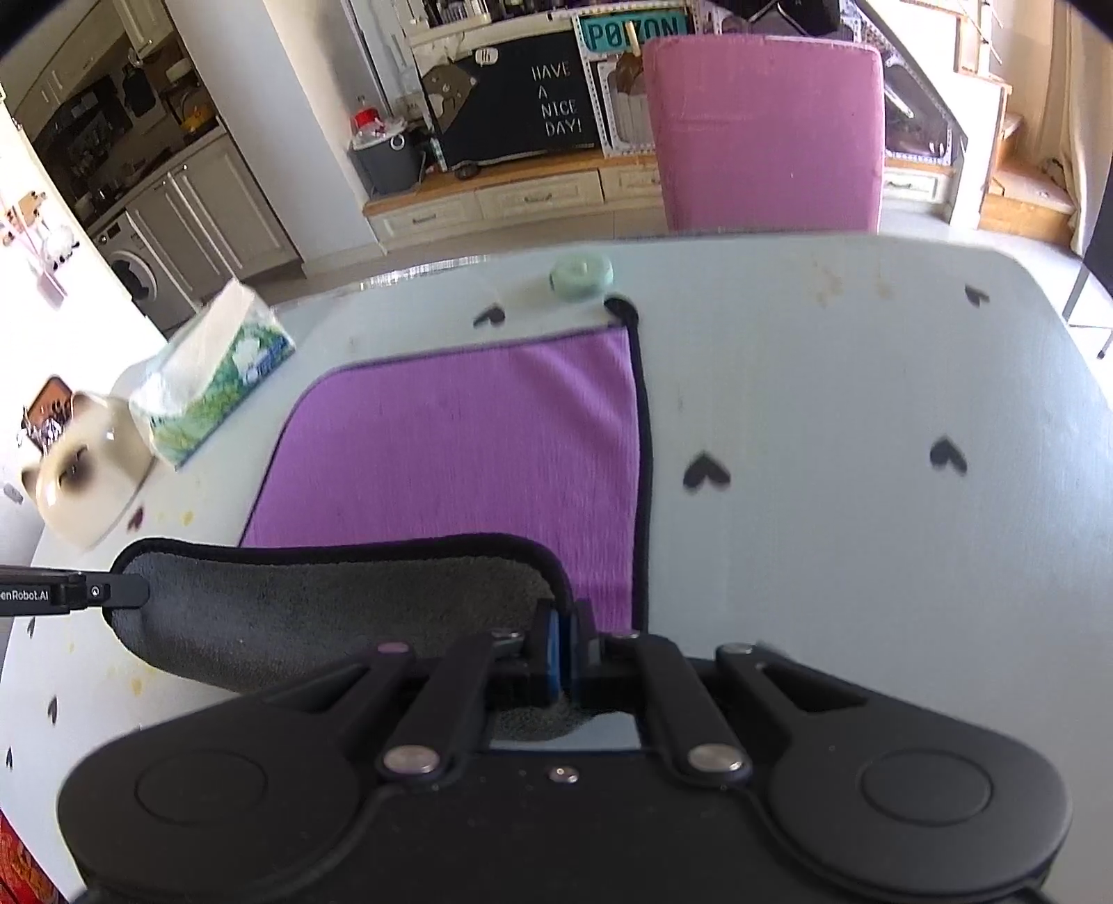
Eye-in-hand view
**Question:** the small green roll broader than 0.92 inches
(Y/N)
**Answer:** Y

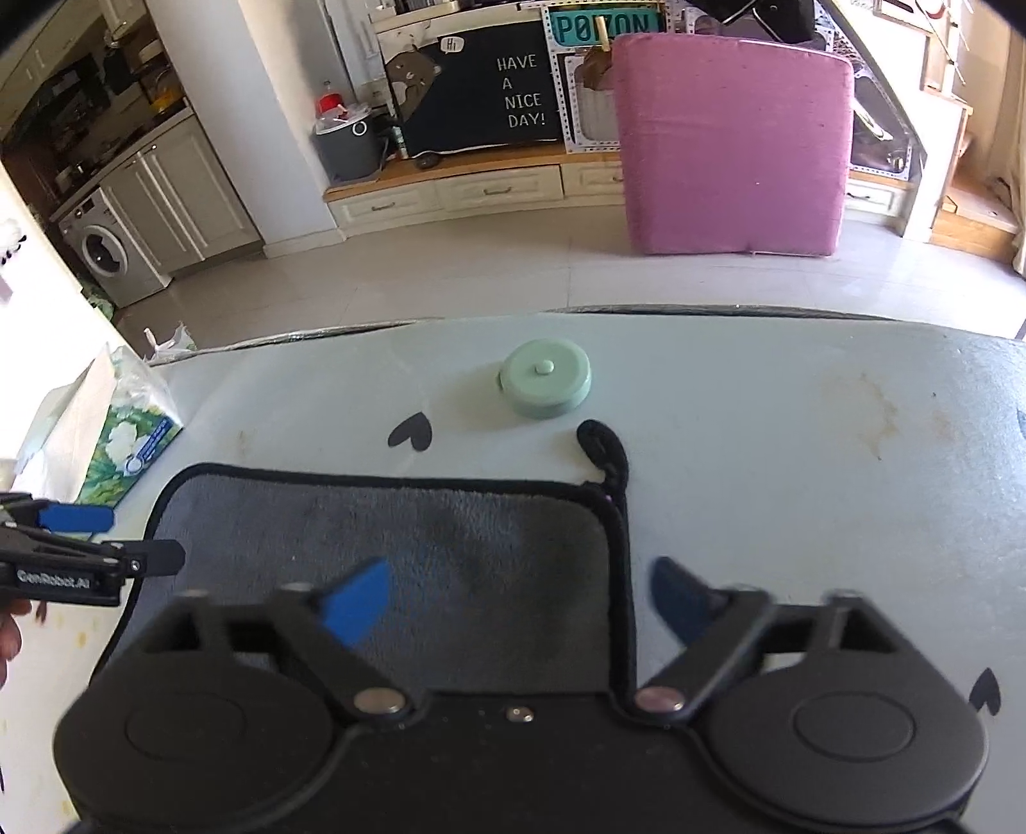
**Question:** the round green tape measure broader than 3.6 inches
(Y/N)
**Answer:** N

